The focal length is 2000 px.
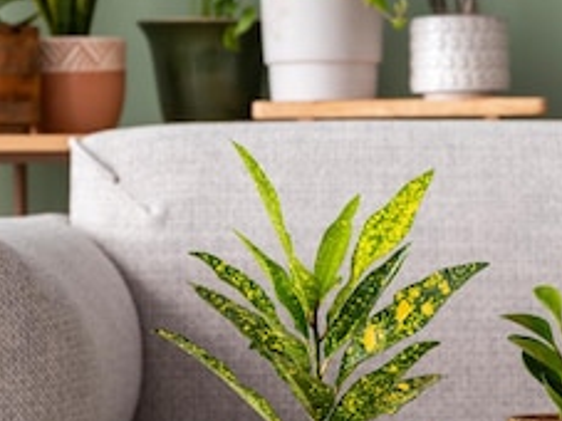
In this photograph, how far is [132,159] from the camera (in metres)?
2.60

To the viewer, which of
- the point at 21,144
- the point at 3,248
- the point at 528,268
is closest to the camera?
the point at 3,248

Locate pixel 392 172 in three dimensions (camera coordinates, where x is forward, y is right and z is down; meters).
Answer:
(2.53, 0.14, -0.05)

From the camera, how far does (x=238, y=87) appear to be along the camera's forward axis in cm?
307

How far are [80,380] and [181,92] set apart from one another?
39.0 inches

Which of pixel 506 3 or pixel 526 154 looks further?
pixel 506 3

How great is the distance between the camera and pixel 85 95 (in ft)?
9.93

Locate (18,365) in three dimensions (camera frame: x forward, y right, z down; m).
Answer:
(2.03, -0.26, 0.15)

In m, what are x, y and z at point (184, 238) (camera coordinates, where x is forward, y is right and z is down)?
(2.51, -0.12, 0.04)

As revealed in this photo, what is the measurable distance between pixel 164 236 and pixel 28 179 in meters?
0.79

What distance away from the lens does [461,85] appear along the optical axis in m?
2.94

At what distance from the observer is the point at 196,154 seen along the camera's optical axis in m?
2.57

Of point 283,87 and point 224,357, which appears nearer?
point 224,357

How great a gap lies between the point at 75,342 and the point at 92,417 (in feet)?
0.33

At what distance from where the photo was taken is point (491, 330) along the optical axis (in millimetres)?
2440

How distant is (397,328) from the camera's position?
1460mm

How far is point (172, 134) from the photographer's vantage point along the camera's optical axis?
8.56ft

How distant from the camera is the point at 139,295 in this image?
2.49 m

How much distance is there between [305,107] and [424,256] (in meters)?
0.54

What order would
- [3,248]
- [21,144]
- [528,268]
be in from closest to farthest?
[3,248] < [528,268] < [21,144]

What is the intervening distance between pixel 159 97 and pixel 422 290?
168cm

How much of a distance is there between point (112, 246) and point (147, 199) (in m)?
0.07

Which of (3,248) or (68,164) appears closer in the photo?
(3,248)
